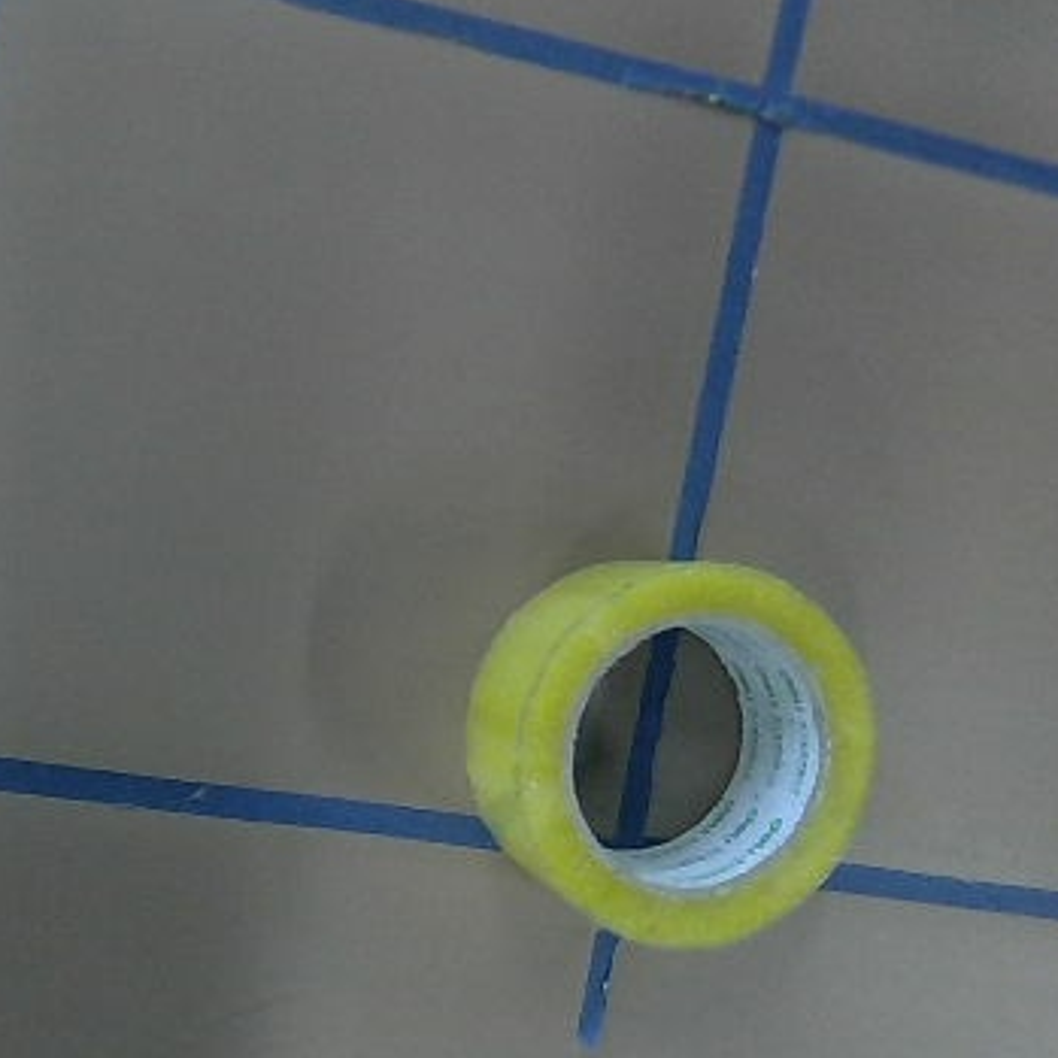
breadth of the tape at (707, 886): 12 centimetres
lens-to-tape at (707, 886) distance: 41 centimetres
